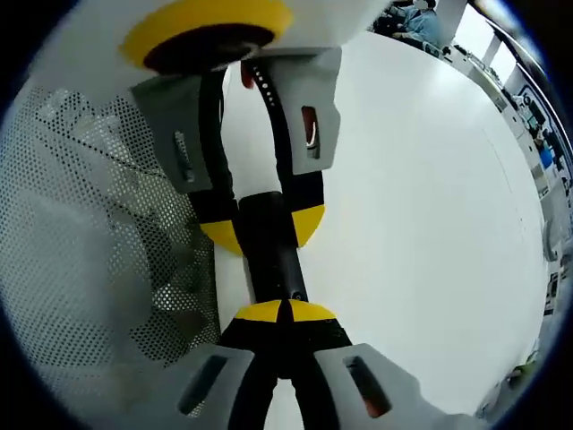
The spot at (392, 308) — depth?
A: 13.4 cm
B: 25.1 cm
A: 13.4 cm
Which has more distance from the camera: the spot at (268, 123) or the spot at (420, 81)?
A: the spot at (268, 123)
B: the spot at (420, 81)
B: the spot at (420, 81)
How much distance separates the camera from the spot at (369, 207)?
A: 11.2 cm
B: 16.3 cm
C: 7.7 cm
B: 16.3 cm
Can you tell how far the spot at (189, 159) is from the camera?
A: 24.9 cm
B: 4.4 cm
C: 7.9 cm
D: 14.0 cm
C: 7.9 cm
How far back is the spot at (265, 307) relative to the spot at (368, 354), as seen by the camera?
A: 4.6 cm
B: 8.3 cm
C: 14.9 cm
A: 4.6 cm
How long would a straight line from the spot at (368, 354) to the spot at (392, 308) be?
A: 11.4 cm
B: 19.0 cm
A: 11.4 cm
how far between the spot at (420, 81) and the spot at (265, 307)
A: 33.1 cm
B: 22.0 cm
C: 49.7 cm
C: 49.7 cm
